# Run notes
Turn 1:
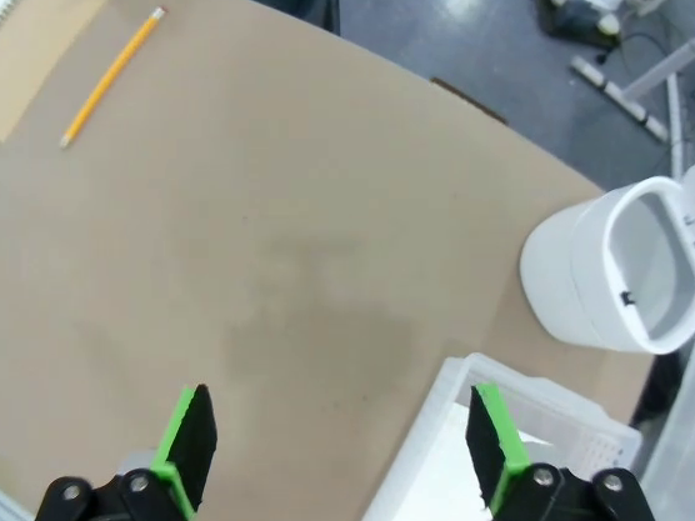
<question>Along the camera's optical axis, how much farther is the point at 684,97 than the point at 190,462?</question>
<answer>1.428 meters.</answer>
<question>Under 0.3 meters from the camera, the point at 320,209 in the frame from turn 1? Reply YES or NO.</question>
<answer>NO.</answer>
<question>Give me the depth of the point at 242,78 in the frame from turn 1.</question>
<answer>0.407 meters.</answer>
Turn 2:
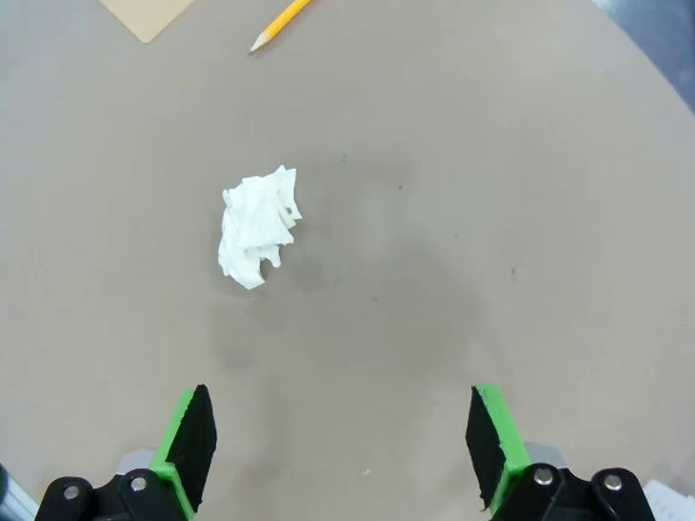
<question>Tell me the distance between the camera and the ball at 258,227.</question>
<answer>0.246 meters.</answer>
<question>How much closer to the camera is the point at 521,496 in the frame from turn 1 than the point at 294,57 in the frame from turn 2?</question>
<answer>0.186 meters.</answer>
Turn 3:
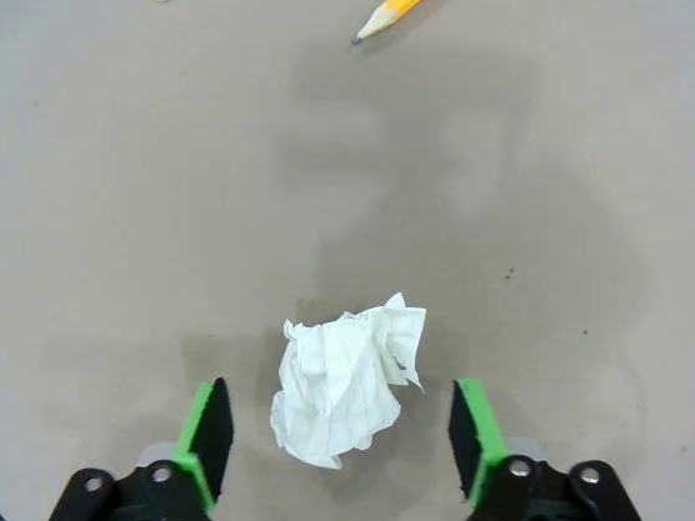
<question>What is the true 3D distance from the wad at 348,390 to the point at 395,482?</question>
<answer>0.068 meters.</answer>
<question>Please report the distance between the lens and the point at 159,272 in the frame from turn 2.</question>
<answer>0.272 meters.</answer>
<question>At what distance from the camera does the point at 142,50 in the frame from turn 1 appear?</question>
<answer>0.398 meters.</answer>
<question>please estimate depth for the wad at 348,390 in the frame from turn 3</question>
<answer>0.129 meters.</answer>
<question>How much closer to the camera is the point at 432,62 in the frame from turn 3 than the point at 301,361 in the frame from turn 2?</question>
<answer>0.141 meters.</answer>
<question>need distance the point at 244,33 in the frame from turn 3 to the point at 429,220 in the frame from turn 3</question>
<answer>0.090 meters.</answer>
